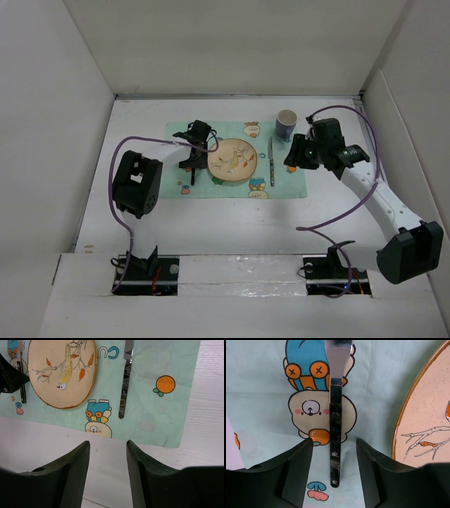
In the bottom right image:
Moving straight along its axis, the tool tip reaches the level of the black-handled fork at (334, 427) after 0.006 m.
